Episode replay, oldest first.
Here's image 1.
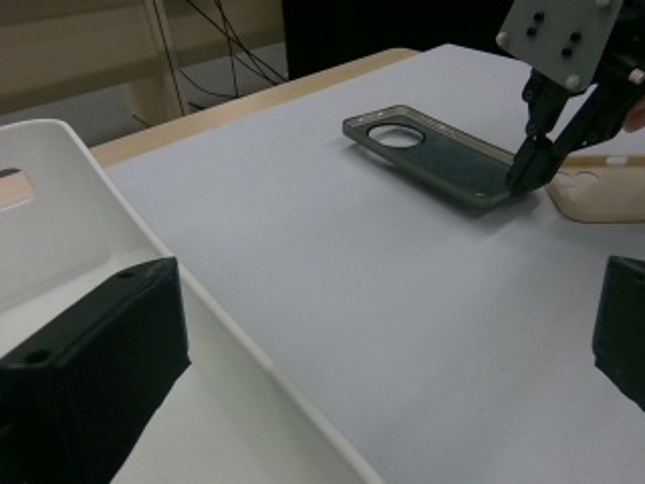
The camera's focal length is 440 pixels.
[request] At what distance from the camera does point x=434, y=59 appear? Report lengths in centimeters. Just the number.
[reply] 58.8
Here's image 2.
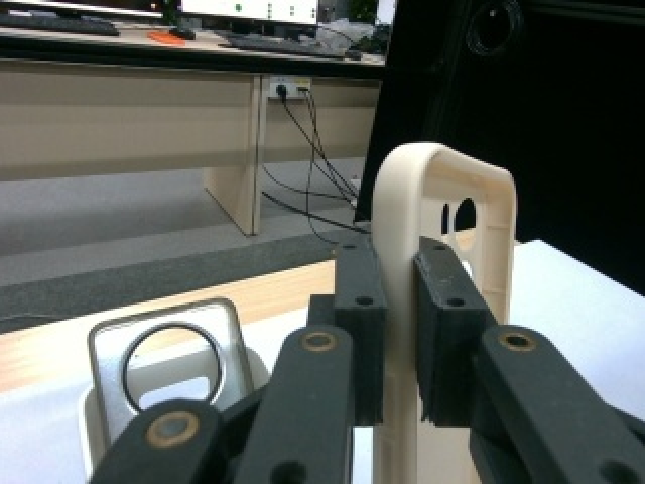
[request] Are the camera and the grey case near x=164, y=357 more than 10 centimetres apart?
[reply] yes
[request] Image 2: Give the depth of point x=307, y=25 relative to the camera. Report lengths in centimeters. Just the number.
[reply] 193.9
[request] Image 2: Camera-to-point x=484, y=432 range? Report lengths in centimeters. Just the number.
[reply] 7.1
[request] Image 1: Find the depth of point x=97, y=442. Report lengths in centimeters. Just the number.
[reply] 6.8
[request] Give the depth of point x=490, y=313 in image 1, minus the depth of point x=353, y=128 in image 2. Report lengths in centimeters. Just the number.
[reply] -162.3
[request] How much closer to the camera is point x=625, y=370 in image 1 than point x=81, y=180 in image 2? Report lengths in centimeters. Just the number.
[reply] 215.4
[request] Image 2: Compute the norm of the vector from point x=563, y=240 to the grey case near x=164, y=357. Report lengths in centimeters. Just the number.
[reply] 120.0
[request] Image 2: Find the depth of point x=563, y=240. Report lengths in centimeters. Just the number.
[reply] 117.8
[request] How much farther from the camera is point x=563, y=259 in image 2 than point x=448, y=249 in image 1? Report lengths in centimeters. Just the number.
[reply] 33.0
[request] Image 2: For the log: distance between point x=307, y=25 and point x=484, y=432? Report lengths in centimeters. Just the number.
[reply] 211.6
